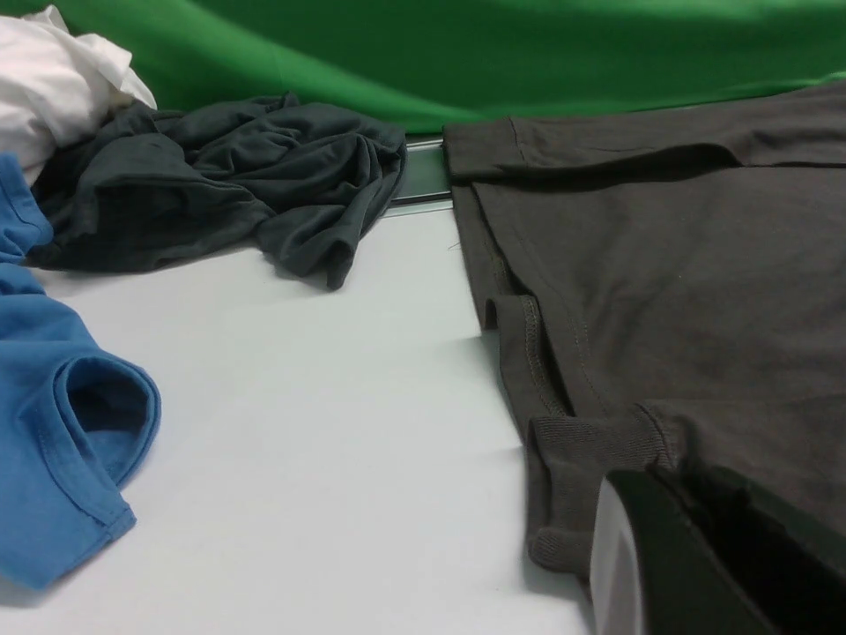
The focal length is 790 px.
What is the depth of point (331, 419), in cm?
36.1
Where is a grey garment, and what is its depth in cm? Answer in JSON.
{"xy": [273, 170], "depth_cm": 50.4}
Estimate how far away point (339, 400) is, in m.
0.371
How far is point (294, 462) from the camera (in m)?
0.340
